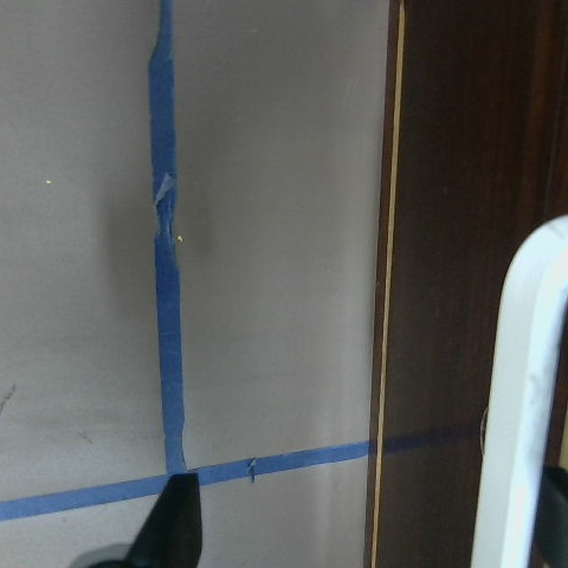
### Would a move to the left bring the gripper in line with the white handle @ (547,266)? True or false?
False

